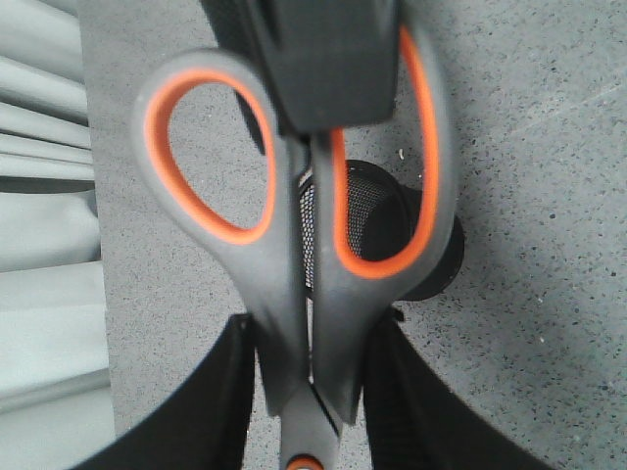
Question: What's the z-distance of the scissors at (295, 295) from the camera (inches)? Just the number.
Answer: 4.4

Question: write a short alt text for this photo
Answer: a pair of grey and orange scissors in front of a black mesh container on a speckled grey surface.

Question: What's the depth to point (346, 252) (inches)? Just the number.
Answer: 4.3

Question: Point (340, 96) or point (491, 134): which one is farther away from the camera?
Answer: point (491, 134)

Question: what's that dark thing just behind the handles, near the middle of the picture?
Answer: it's a black mesh container, like a pen cup.

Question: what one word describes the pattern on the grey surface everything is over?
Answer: speckled

